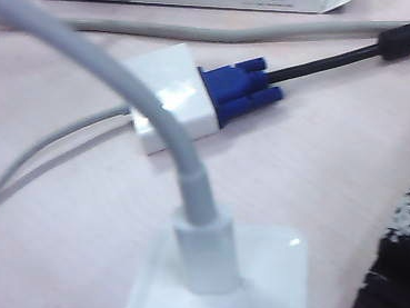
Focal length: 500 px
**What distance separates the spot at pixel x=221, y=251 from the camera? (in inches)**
3.4 in

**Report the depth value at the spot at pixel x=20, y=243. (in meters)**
0.237 m

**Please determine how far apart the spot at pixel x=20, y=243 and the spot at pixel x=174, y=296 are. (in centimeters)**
16.6 cm

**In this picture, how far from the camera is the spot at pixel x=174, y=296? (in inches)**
3.6 in

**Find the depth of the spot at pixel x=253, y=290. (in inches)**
3.5 in

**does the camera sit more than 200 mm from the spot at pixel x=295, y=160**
yes

